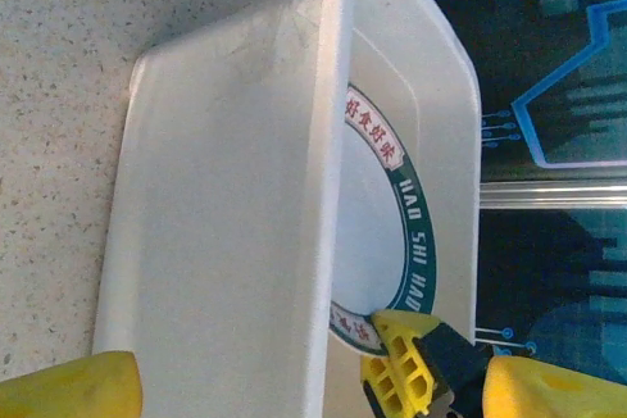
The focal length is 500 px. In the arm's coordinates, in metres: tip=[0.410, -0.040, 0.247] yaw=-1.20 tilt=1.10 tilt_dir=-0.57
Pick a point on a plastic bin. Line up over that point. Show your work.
Plastic bin: at (217, 278)
Spot straight below the gripper: left of the image
Offset right in the image ≈ 0.107 m
Offset up in the image ≈ 0.007 m
Image right, in the arm's axes = (cos(yaw), sin(yaw)) = (cos(-1.20), sin(-1.20)) = (0.362, -0.932)
Image up, in the arm's axes = (-sin(yaw), cos(yaw)) = (0.932, 0.362)
Move = offset right × image right + offset up × image up = 0.107 × (0.362, -0.932) + 0.007 × (0.932, 0.362) = (0.045, -0.097) m
Goal = tip + move = (0.410, -0.040) + (0.045, -0.097) = (0.455, -0.137) m
Distance to move = √(0.045² + (-0.097)²) = 0.107 m
Lined up before moving (within 0.02 m)? 0.107 ≥ 0.02, so no
